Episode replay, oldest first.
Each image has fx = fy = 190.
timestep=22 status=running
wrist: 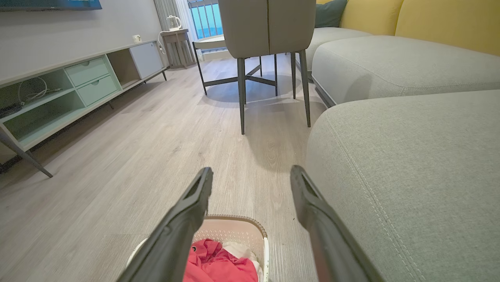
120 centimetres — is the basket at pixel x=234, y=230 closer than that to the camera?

Yes.

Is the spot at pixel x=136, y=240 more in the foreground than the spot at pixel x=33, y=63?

Yes.

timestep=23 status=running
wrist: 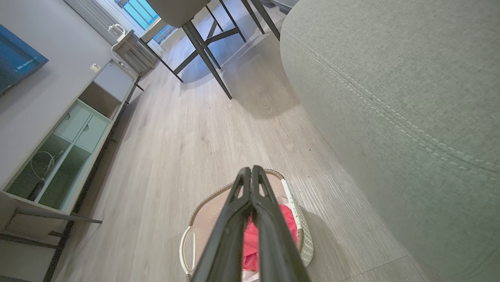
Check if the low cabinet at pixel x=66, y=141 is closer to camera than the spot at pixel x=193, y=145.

No.

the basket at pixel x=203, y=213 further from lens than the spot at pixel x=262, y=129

No.

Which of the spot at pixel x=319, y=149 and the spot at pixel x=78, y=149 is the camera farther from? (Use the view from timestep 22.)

The spot at pixel x=78, y=149.

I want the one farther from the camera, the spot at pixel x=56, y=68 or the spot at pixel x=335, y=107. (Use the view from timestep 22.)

The spot at pixel x=56, y=68.

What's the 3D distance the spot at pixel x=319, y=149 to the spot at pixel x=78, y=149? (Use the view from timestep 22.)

Approx. 158.6 centimetres.

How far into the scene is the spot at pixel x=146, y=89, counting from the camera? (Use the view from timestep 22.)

Approx. 238.9 centimetres.

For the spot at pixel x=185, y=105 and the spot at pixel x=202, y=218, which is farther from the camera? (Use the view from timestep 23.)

The spot at pixel x=185, y=105.

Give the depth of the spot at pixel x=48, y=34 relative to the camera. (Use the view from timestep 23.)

Approx. 207.4 centimetres.

